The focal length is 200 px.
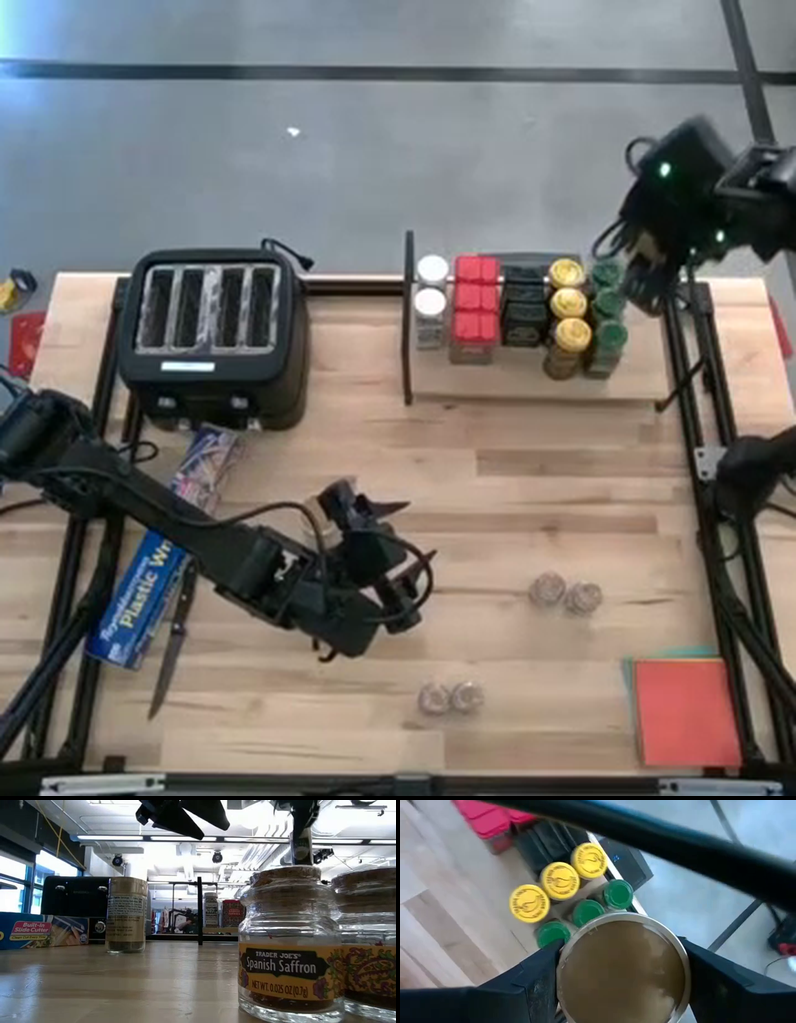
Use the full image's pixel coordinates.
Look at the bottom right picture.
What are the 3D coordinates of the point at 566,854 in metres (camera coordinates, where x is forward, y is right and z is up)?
(0.292, -0.051, 0.085)

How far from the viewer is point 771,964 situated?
1.789 meters

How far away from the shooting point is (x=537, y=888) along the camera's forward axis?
0.254 meters

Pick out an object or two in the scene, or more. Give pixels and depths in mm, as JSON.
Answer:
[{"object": "green-lidded jars", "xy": [602, 900], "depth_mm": 293}]

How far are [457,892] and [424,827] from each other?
0.122 metres

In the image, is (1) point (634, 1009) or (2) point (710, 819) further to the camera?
(2) point (710, 819)

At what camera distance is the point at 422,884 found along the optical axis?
1.116ft

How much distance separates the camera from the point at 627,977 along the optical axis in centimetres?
8.6

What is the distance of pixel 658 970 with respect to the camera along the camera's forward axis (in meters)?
0.086

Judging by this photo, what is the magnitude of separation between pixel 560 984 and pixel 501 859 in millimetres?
321

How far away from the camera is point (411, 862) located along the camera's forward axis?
33.7 centimetres

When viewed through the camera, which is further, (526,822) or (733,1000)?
(526,822)

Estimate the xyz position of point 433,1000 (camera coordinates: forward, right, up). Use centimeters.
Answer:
(3.4, -2.9, -1.5)

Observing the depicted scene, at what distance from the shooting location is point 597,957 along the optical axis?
87 mm

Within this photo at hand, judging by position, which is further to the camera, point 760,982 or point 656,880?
point 656,880

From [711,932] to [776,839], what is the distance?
114.5 cm

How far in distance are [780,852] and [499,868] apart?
2.445m

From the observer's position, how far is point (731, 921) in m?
1.686
